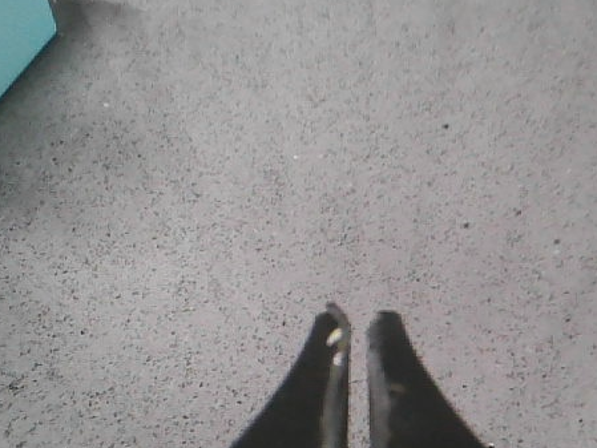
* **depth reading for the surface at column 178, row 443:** 373 mm.
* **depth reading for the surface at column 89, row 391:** 394 mm.
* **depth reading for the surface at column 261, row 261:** 434 mm.
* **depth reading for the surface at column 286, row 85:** 525 mm.
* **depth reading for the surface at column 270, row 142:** 492 mm.
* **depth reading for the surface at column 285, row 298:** 418 mm.
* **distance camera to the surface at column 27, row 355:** 410 mm.
